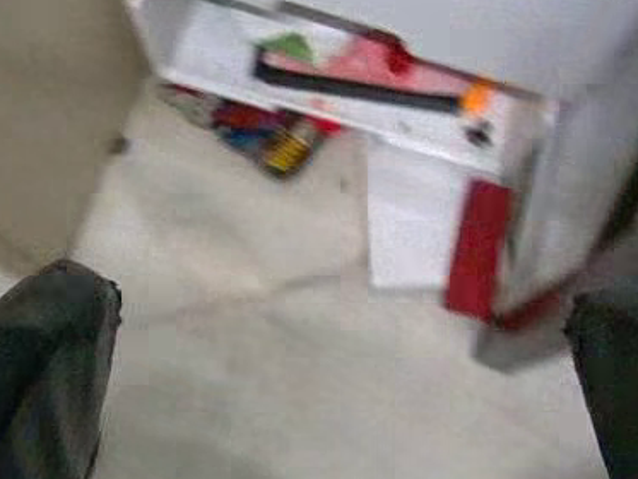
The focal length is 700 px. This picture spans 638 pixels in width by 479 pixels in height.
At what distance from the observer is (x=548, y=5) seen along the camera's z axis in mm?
502

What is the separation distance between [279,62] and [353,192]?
0.156 m

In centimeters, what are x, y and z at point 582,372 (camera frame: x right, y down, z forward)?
(3.9, 2.0, 10.4)

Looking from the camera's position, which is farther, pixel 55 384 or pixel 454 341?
pixel 454 341

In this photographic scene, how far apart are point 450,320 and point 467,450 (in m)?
0.131

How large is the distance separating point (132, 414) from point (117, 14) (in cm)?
39.1

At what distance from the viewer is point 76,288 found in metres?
0.089

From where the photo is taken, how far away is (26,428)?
66 mm

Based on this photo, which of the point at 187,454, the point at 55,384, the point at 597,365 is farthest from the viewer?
the point at 187,454

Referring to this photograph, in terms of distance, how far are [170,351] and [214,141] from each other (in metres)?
0.234

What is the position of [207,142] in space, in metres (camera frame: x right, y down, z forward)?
(-0.123, -0.105, 0.766)

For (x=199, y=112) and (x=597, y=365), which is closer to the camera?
(x=597, y=365)

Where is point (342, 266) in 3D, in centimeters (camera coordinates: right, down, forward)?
(2.4, 2.9, 73.6)

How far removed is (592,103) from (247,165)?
0.348 meters

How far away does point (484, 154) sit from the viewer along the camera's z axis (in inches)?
28.72

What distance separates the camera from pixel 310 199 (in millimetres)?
752

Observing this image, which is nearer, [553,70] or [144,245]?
[553,70]

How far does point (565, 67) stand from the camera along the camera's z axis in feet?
1.887

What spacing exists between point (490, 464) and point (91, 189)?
1.632ft

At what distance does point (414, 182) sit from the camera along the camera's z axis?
0.738 meters

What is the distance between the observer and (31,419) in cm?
6.8

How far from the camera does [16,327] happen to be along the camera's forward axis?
0.239 feet

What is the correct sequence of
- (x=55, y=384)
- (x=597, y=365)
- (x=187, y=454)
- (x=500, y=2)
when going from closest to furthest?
(x=55, y=384) → (x=597, y=365) → (x=500, y=2) → (x=187, y=454)
